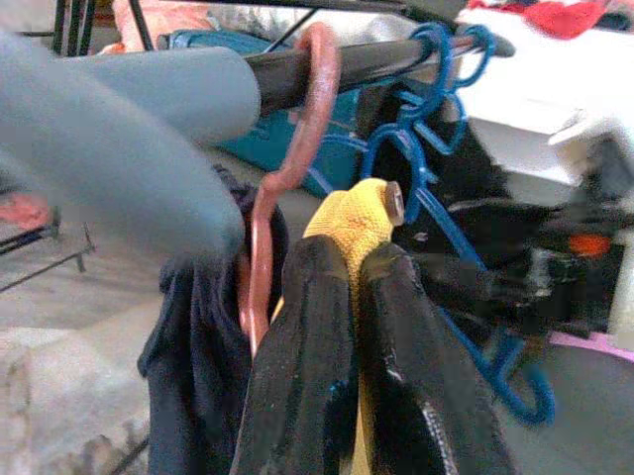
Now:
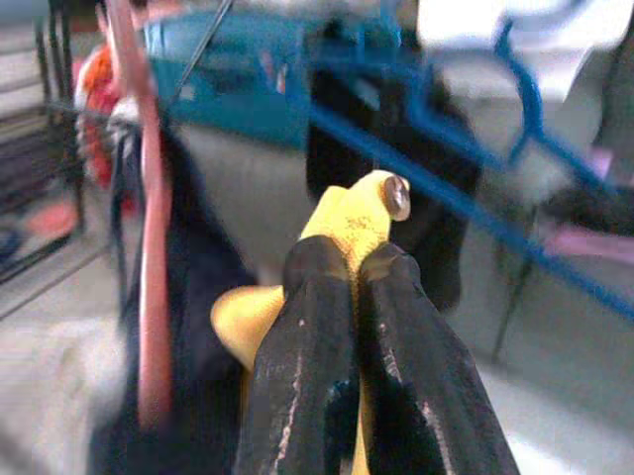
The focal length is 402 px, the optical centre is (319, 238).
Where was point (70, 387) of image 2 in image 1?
[20, 398]
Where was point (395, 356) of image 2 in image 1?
on the gripper
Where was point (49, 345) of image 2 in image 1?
[2, 347]
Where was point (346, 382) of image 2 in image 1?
on the gripper
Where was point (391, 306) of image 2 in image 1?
on the gripper
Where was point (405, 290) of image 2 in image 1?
on the gripper
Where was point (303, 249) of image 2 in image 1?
on the gripper
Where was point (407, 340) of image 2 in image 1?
on the gripper
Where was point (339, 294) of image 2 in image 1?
on the gripper
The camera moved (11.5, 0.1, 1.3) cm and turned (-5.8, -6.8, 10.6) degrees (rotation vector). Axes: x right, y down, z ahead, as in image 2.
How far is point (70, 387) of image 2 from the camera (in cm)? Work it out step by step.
Match in image 1: (20, 398)
Lens distortion: small
Without the rotation = (20, 398) rotated by (5.8, 6.8, -10.6) degrees = (124, 385)
Disparity in x = 124 - 70 = 54 px
Pixels from centre = 124 - 319 = -195 px
Depth = (focal length * move right - pixels from centre * move ahead) / disparity = (402 * 11.5 - (-195) * 1.3) / 54 = (4623 - (-253.5)) / 54 = 4876.5 / 54 = 90.3 cm
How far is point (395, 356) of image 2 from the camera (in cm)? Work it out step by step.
Match in image 1: it moves with the camera, so can't triangulate
Depth by eye: about 6.1 cm
